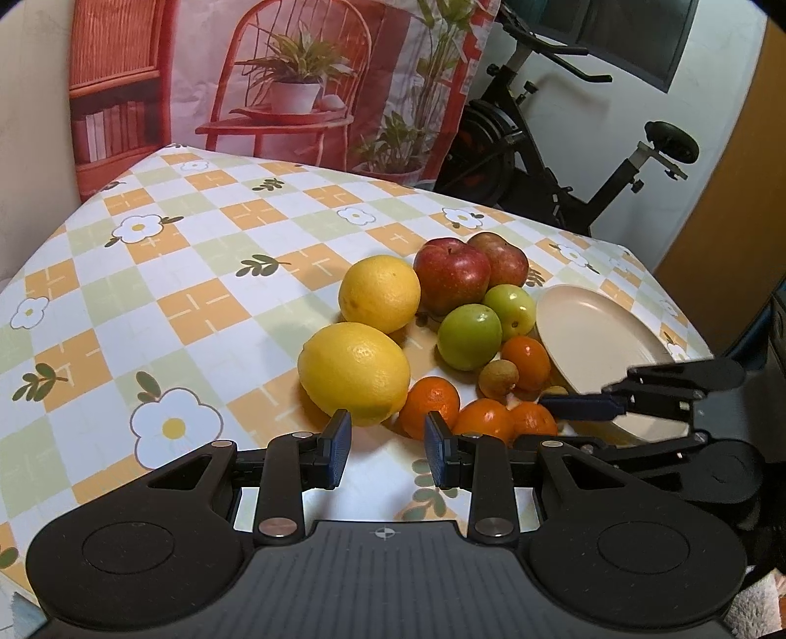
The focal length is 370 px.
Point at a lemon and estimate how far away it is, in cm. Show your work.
Pixel: (350, 367)
Endpoints: (301, 351), (407, 394)
Size in pixels = sqrt((407 - 301)^2 + (394 - 351)^2) = 114 px
Actual size: about 6.2 cm
Depth = focal length * actual size / size in pixels = 370 * 6.2 / 114 = 20.1 cm
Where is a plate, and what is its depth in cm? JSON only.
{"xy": [593, 340], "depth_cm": 33.7}
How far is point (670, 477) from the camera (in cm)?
11.9
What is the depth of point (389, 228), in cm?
40.0
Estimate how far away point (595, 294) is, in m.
0.366
